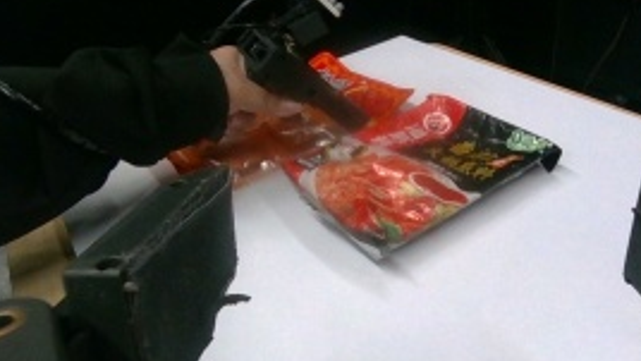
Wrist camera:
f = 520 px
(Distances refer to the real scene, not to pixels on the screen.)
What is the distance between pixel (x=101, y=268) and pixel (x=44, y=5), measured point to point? It's about 112.8 centimeters.
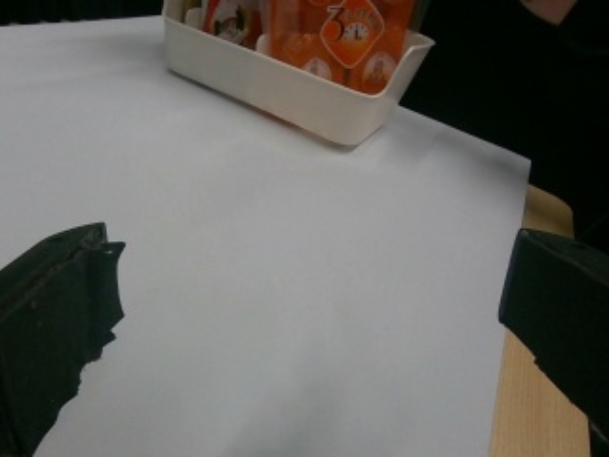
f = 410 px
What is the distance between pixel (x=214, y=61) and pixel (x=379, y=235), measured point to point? It's about 22.1 centimeters.
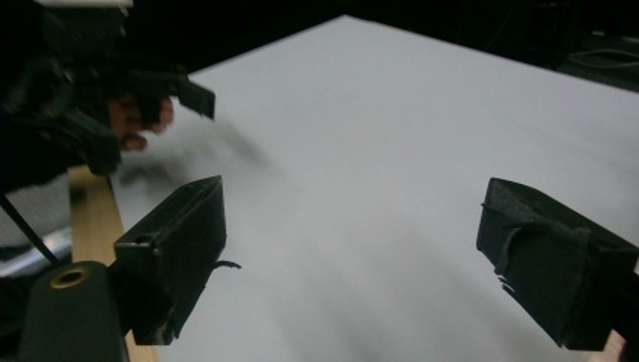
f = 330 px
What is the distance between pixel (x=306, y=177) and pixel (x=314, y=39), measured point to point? It's about 37.0 centimeters.
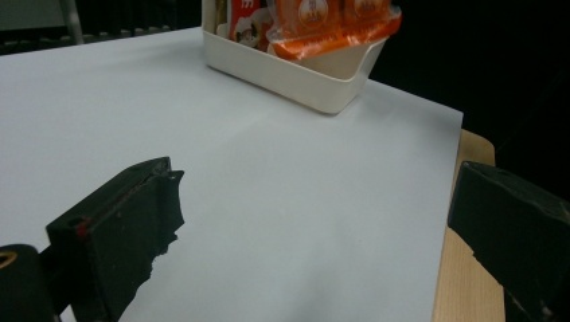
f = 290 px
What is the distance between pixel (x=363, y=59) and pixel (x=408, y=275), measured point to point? It's about 23.8 centimeters.
